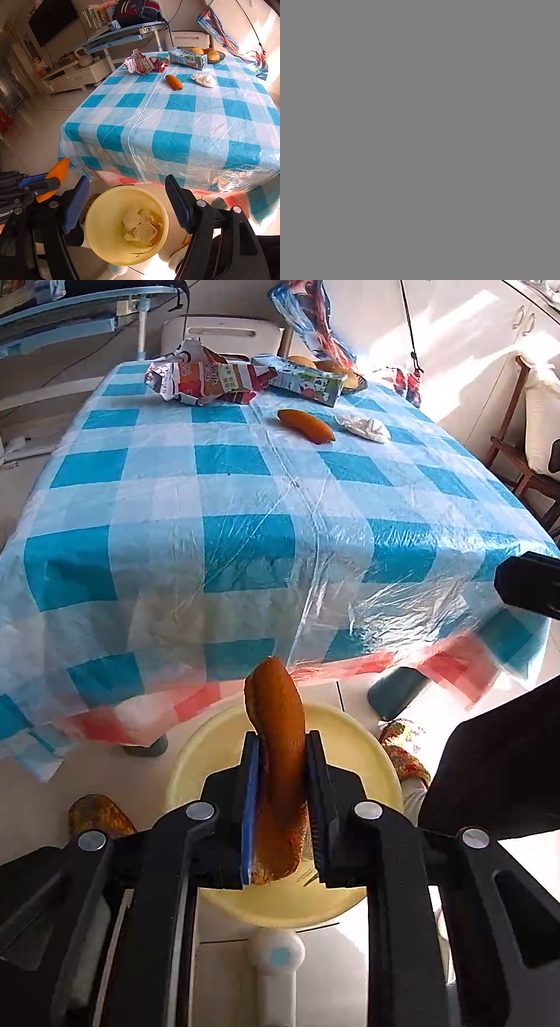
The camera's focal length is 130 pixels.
Report the depth value at the crumpled tissue near (204,80). In cm, please. Return JSON. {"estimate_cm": 25.6}
Give an estimate of the distance between the torn wrapper near (142,64) and the crumpled tissue near (204,80). In cm, please. Return JSON. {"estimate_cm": 17.5}
Of the milk carton near (188,59) and the TV cabinet near (71,77), which sits deeper in the scene? Return JSON. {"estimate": "TV cabinet"}
Determine whether the blue checked cloth near (170,129) is positioned farther from the camera than the bin near (101,232). Return JSON. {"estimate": false}
In three-dimensional space, how far apart are the blue checked cloth near (170,129) and the bin near (101,232) (cm)? Return JSON. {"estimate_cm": 37.3}
